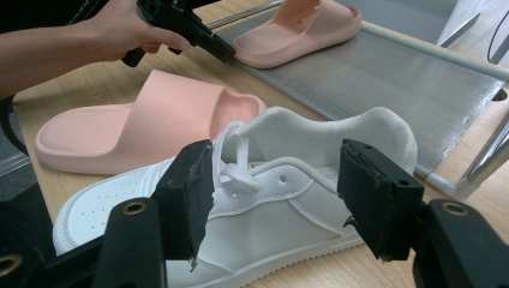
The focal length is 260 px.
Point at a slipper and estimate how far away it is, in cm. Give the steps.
Pixel: (107, 139)
Edges: (45, 165), (222, 88)
Size in the image = √((222 − 45)² + (165 − 88)²) = 193 px
Real size ≈ 21.1 cm
Distance from the camera = focal length × real size / size in the image = 260 × 21.1 / 193 = 28.4 cm
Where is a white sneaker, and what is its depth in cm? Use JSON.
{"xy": [280, 213], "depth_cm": 16.1}
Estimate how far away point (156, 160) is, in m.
0.26
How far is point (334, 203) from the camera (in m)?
0.16
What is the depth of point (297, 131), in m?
0.20
